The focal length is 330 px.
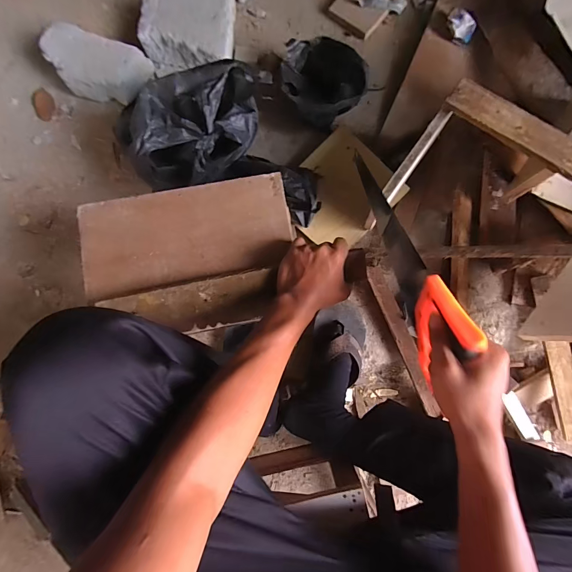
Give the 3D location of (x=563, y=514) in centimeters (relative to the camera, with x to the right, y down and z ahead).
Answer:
(34.4, 28.3, 38.5)

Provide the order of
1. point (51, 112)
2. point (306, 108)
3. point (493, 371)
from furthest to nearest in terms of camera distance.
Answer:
point (51, 112)
point (306, 108)
point (493, 371)

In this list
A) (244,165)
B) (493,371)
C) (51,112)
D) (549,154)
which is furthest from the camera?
(51,112)

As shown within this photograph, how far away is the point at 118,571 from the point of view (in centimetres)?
19.1

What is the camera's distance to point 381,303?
667mm

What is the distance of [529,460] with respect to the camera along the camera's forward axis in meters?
0.42

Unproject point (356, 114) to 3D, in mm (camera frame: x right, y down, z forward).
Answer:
(164, -392, 752)

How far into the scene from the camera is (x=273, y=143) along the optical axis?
0.76 metres

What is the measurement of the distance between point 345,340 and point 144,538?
46.7 centimetres

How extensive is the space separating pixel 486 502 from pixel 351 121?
0.74 metres

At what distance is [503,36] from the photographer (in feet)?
2.37

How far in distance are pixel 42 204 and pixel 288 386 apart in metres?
0.68

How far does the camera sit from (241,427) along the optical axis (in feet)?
0.99

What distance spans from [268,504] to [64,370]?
246 mm

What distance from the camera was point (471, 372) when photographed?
0.31m

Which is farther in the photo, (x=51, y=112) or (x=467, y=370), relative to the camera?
(x=51, y=112)

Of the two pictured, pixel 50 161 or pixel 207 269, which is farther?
pixel 50 161

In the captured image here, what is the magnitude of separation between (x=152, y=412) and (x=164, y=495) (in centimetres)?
7.7

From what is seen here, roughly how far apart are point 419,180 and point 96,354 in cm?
69.1

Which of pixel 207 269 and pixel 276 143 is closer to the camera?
pixel 207 269

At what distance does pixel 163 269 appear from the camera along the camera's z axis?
1.666 ft

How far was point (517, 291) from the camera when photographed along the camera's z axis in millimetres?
676

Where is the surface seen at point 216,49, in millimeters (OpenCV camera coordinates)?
(-149, -510, 723)
